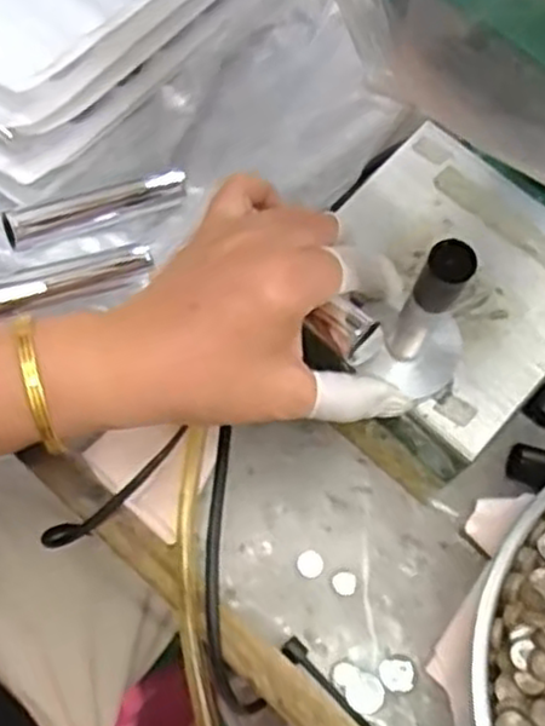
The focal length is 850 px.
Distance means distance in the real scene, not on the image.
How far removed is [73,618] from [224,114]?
291 millimetres

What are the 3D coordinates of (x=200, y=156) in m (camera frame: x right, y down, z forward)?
(-0.037, -0.106, 0.432)

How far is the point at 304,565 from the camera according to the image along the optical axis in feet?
1.309

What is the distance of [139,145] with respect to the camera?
0.427m

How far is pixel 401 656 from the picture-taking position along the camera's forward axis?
39.0cm

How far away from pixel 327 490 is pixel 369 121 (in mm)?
185

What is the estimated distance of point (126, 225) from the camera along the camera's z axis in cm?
42.6

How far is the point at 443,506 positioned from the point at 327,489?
5.6cm

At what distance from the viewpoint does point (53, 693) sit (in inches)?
18.11

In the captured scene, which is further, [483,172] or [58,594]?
[58,594]

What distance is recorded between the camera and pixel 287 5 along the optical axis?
0.410 meters

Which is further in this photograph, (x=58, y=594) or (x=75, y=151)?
(x=58, y=594)

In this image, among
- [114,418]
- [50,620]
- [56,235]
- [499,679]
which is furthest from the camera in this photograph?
[50,620]

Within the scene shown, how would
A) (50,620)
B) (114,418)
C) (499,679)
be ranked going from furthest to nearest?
1. (50,620)
2. (499,679)
3. (114,418)

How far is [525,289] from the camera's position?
15.55 inches

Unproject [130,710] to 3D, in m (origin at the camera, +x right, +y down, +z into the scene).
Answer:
(-0.102, 0.248, 0.604)

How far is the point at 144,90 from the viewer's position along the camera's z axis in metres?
0.412

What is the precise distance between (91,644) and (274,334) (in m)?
0.255

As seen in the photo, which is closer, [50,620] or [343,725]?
[343,725]

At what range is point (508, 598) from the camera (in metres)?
0.371

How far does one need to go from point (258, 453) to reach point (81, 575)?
0.152 meters

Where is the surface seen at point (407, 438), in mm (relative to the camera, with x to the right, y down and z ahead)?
(65, 37, 413)

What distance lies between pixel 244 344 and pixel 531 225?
0.166 m
